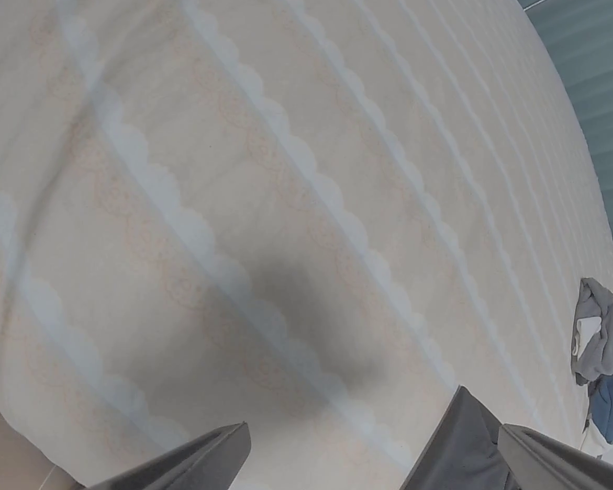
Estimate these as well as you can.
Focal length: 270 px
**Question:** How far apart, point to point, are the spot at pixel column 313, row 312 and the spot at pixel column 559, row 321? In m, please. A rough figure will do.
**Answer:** About 0.44 metres

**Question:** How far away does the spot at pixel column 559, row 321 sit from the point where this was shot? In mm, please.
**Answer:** About 308 millimetres

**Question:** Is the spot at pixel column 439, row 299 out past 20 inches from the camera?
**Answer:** No

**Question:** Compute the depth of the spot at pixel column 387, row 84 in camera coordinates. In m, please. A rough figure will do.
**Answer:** About 0.21 metres

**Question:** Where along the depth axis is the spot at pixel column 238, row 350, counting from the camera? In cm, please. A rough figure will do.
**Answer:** About 13 centimetres

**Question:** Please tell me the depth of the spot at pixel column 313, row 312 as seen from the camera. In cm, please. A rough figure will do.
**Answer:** About 15 centimetres

